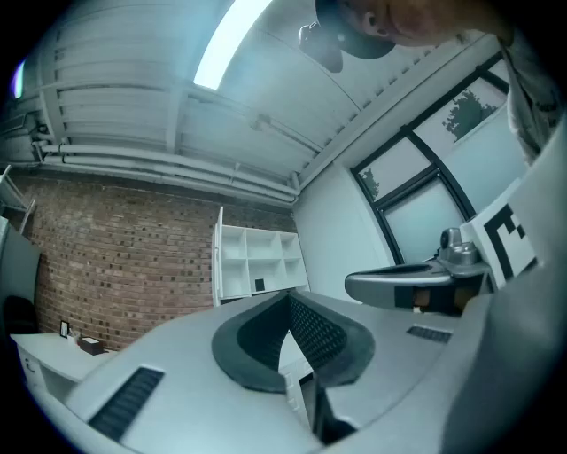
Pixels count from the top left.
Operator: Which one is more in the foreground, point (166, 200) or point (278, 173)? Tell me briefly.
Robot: Should be point (166, 200).
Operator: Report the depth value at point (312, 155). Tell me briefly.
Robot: Its depth is about 1.82 m.
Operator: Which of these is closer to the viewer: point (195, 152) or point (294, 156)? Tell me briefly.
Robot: Point (195, 152) is nearer.
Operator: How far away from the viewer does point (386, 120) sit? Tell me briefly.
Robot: It's 1.09 m away.
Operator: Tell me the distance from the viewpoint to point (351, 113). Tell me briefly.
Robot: Somewhere near 1.26 m.
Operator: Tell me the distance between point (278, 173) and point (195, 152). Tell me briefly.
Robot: My estimate is 1.22 m.
